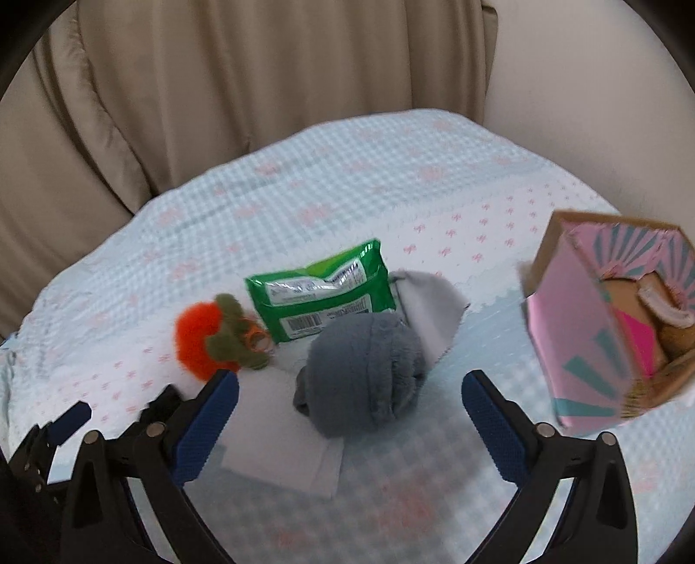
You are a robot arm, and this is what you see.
**Question:** If you measured from the camera, would the white cloth at pixel (278,442) or point (275,74) be closer?
**Answer:** white cloth at pixel (278,442)

**Question:** Which of these is closer to the viewer: the rolled grey sock ball at pixel (365,373) or the light grey cloth at pixel (428,306)?
**Answer:** rolled grey sock ball

**Question:** Tell me the distance from the viewpoint to the green wipes pack at pixel (323,297). (in centimeters) Leave out the unit.
**Answer:** 20.9

**Question:** What's the z-distance of the orange plush fruit at pixel (200,336) from the camera, in centimeters? Leave out the unit.
**Answer:** 19.9

**Question:** Estimate the camera's range to point (256,260). (in centimeters) Leave out the unit.
**Answer:** 32.1

**Question:** Check whether the distance from the camera to point (362,403) is below 10 cm.
**Answer:** nope

**Question:** Along the viewing direction, how far away is point (203,445), in centimeters? Leave out the unit.
**Answer:** 7.3

